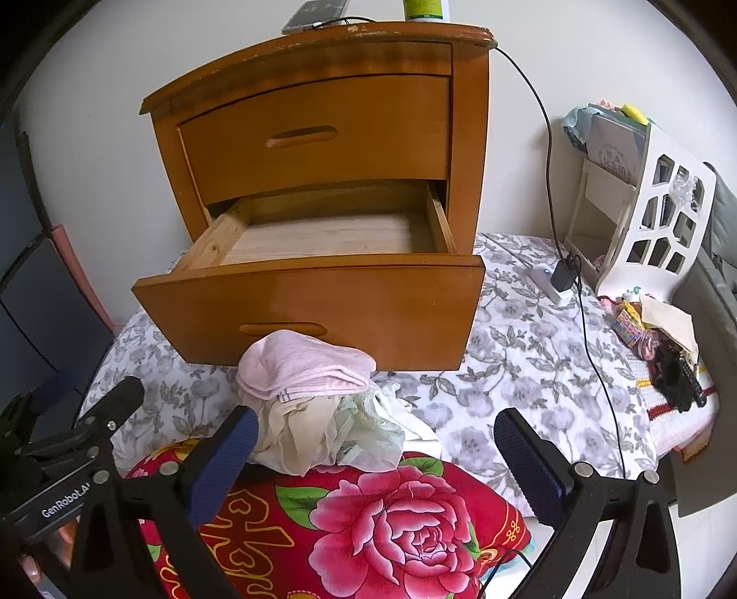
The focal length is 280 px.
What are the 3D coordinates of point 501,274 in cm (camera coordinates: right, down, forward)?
(30.3, -11.7, 61.1)

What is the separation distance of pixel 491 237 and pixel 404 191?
0.382 meters

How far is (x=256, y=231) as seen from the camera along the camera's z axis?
483mm

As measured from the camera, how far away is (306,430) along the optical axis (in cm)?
20.5

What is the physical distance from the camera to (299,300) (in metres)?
0.249

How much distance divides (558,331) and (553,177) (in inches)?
18.42

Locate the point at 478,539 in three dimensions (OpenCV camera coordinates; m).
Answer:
(0.102, 0.208, 0.202)

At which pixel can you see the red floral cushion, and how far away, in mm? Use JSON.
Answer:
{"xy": [391, 520], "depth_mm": 174}

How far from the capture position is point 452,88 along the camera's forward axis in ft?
0.782

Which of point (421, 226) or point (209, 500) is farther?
point (421, 226)

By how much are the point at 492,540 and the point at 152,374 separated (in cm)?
67.7

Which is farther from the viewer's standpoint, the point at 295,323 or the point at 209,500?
the point at 295,323

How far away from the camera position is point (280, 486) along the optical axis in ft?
0.658

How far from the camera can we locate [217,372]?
478 mm

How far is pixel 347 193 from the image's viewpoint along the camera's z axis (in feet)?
1.529

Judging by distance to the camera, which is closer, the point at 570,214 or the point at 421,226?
the point at 421,226

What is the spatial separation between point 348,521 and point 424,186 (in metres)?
0.486

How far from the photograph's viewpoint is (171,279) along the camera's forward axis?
9.33 inches
